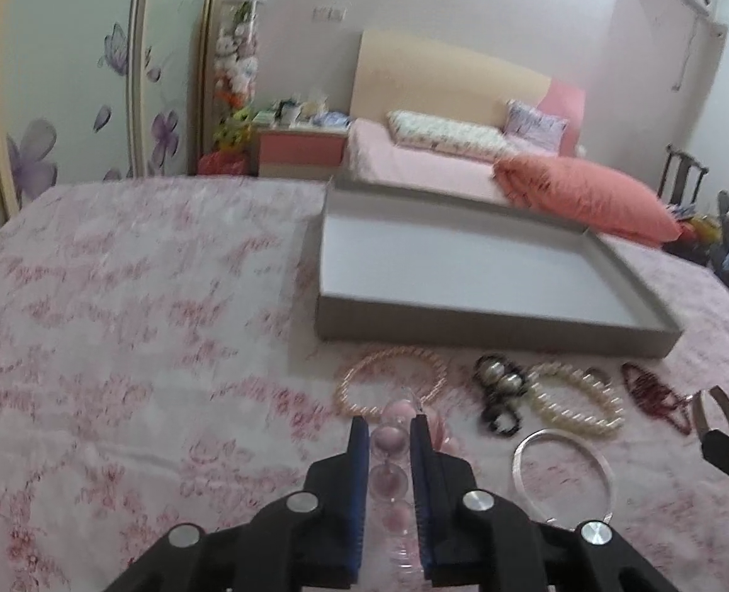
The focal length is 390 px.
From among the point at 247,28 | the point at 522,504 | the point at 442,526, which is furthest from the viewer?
the point at 247,28

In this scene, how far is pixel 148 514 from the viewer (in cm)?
13.6

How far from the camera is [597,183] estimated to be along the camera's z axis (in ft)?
3.954

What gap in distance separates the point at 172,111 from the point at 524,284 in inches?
73.84

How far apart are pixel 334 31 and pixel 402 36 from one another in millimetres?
379

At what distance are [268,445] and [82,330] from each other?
0.165 meters

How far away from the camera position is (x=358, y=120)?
2080mm

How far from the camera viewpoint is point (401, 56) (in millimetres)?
1890

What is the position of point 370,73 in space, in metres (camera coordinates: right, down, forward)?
(0.015, -1.266, 1.932)

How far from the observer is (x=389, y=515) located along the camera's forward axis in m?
0.108

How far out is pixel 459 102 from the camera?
205.2 cm

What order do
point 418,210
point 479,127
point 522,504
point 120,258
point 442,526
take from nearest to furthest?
point 442,526 → point 522,504 → point 120,258 → point 418,210 → point 479,127

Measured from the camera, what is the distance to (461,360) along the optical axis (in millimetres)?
248

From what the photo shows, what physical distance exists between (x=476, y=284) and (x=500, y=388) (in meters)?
0.122

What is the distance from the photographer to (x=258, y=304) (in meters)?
0.266

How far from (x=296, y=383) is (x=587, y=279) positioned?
1.097 feet

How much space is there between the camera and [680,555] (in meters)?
0.131

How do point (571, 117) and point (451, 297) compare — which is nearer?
point (451, 297)

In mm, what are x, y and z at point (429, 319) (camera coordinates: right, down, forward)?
(40, 15, 239)

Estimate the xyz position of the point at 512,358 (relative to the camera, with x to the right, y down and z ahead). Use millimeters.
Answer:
(104, 43, 257)

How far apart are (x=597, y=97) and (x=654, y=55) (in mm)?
697

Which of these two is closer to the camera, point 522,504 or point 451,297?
point 522,504

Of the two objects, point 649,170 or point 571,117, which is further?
point 649,170
